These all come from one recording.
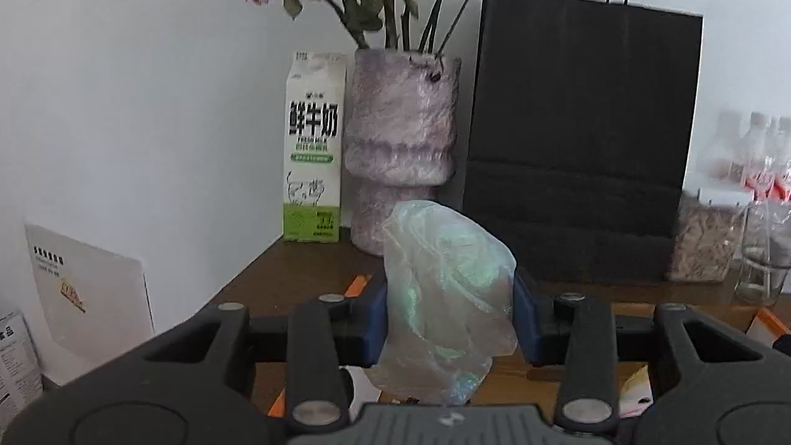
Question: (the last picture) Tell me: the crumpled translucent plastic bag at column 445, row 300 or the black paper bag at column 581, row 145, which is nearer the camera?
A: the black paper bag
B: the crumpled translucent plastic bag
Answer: B

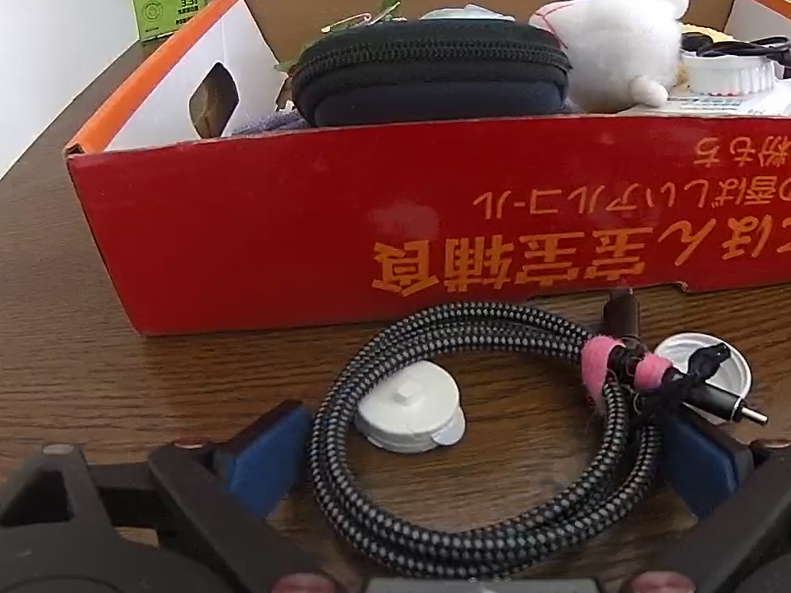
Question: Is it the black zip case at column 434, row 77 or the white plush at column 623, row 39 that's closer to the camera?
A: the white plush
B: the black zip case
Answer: B

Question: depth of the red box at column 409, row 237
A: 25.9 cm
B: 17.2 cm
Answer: B

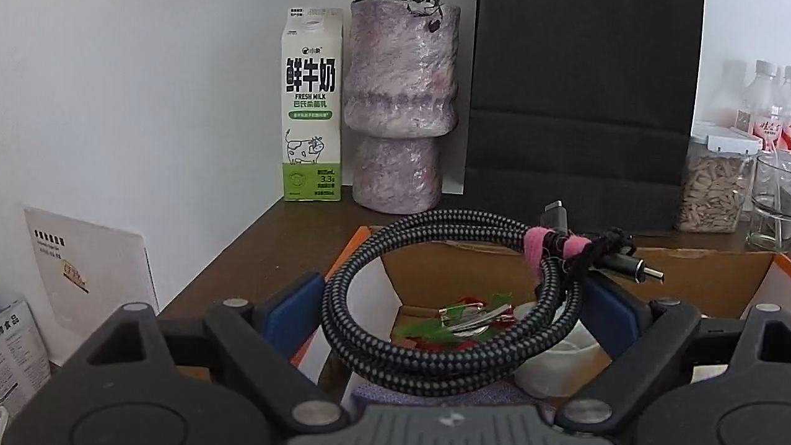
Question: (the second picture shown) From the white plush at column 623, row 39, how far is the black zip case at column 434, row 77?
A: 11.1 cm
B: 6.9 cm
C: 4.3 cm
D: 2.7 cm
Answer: A

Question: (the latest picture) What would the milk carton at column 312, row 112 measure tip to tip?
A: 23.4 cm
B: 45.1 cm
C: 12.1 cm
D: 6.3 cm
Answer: A

